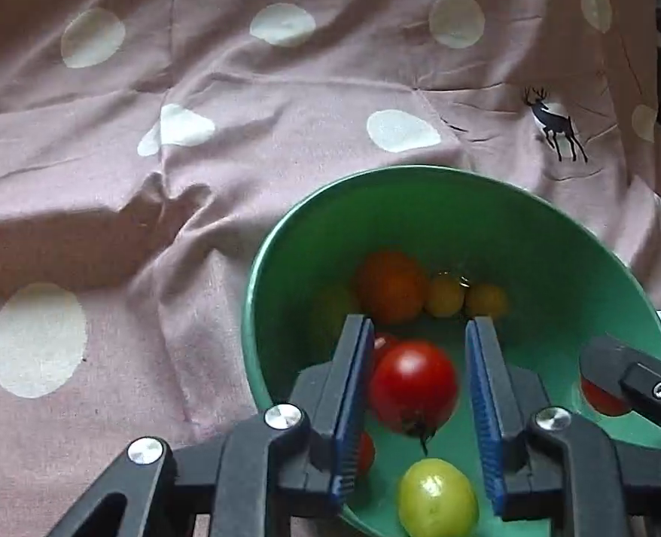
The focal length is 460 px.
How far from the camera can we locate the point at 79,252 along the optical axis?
0.244 m

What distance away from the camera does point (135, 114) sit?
0.343m

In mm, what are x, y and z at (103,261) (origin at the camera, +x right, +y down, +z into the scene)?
(-135, 0, 249)

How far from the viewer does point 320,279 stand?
241mm

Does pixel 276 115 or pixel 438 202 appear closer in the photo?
pixel 438 202

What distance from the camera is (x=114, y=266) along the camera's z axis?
0.251 meters

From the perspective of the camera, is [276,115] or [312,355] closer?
[312,355]

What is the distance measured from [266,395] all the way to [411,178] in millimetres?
145

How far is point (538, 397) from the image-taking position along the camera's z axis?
0.083 m

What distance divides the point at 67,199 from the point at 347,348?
219mm

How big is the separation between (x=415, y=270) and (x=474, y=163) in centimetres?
17.9

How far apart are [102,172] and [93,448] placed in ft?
0.595

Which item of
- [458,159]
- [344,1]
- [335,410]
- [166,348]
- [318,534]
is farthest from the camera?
[344,1]

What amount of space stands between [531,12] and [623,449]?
52.1 centimetres

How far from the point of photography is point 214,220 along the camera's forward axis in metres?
0.255

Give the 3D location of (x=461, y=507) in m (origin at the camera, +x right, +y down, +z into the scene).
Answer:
(0.049, 0.101, 0.170)

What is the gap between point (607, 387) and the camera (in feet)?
0.430

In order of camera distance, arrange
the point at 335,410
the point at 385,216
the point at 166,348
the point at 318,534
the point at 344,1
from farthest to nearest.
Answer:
the point at 344,1 → the point at 385,216 → the point at 166,348 → the point at 318,534 → the point at 335,410

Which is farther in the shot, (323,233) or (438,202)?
(438,202)

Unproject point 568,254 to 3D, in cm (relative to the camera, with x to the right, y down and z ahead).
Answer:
(13.6, -0.6, 24.1)

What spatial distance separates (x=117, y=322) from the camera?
23.8cm

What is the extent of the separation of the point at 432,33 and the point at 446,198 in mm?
301

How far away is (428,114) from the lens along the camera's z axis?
0.414m
